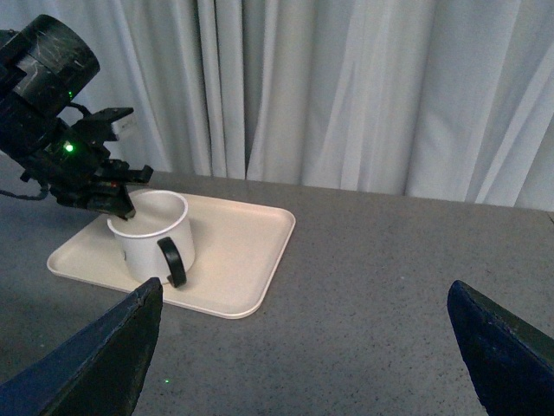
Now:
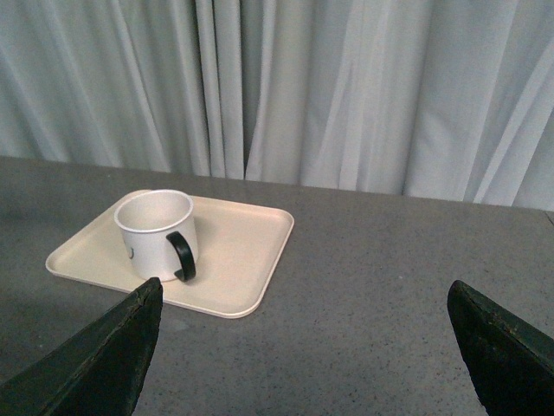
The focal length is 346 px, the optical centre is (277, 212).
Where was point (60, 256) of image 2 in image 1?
[60, 256]
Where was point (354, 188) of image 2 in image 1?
[355, 188]
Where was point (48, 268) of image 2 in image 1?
[49, 267]
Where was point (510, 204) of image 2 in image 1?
[512, 204]
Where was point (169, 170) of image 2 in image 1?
[170, 169]
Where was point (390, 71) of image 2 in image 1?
[392, 71]
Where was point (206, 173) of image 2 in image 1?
[207, 173]
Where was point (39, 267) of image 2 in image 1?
[40, 266]
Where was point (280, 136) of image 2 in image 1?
[282, 136]
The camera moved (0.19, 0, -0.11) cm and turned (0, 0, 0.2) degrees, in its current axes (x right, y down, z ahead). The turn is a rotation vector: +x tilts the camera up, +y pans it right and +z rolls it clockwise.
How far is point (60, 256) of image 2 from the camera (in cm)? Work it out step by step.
Same point in image 1: (60, 256)
Lens distortion: small
With the camera's turn undone = (60, 256) rotated by (0, 0, -0.2) degrees = (60, 257)
Parallax in y = 257 − 256 = 1 px, too small to triangulate
Estimated depth ≈ 48.5 cm
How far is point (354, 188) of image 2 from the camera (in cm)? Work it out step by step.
Same point in image 1: (355, 188)
Lens distortion: small
With the camera's turn undone = (355, 188) rotated by (0, 0, -0.2) degrees = (355, 188)
Parallax in x = 355 − 354 = 1 px, too small to triangulate
Estimated depth ≈ 63.6 cm
